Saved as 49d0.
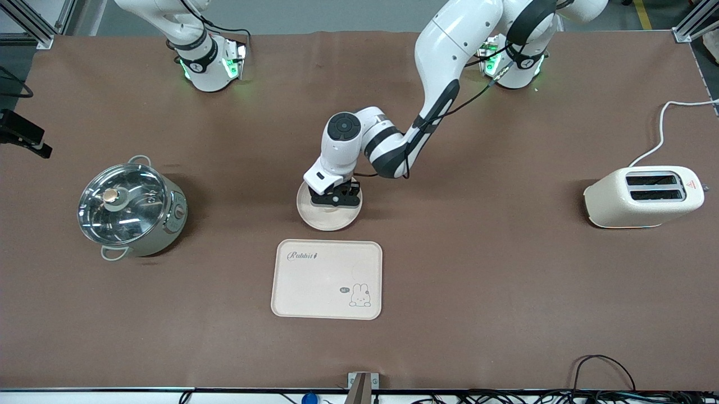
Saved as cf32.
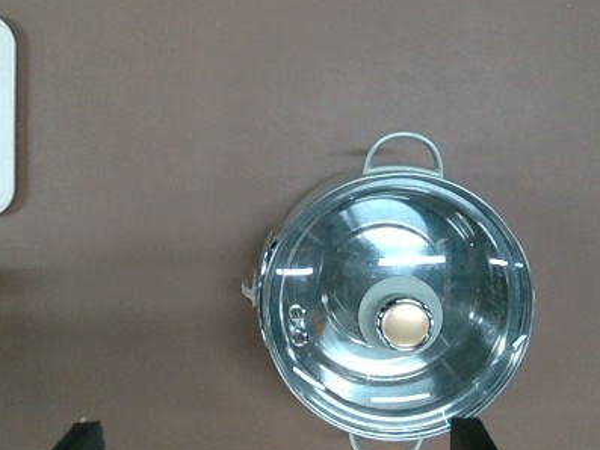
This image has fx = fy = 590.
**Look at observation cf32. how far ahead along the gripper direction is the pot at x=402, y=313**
Approx. 30.0 centimeters.

